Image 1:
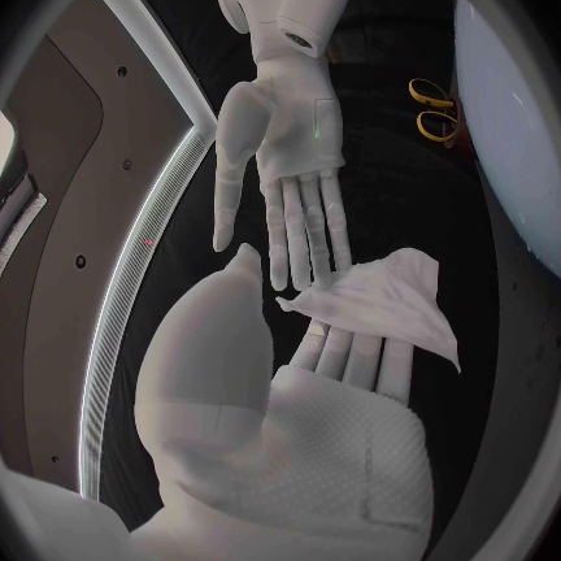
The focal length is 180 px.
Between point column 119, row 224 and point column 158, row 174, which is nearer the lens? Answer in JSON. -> {"value": "point column 119, row 224"}
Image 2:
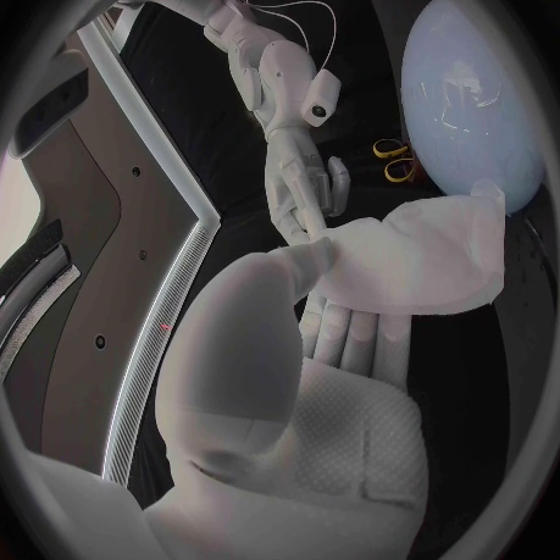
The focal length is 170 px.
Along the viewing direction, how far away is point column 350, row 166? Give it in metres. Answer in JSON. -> {"value_m": 1.002}
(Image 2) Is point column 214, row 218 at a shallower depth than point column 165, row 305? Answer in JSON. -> {"value": false}
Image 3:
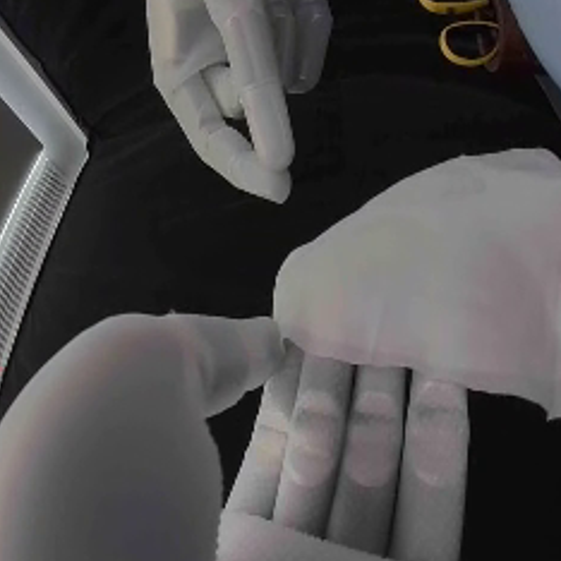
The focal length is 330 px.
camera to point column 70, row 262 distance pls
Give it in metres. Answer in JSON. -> {"value_m": 1.056}
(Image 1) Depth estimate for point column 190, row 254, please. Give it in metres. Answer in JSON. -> {"value_m": 0.909}
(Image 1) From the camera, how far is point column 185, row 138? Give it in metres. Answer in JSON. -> {"value_m": 1.081}
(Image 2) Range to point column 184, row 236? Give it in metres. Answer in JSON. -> {"value_m": 1.273}
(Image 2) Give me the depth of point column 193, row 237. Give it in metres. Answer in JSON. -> {"value_m": 1.338}
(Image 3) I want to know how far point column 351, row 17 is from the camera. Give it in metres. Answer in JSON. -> {"value_m": 1.082}
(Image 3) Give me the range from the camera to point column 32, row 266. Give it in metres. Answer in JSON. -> {"value_m": 1.087}
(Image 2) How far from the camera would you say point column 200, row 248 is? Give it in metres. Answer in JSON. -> {"value_m": 1.390}
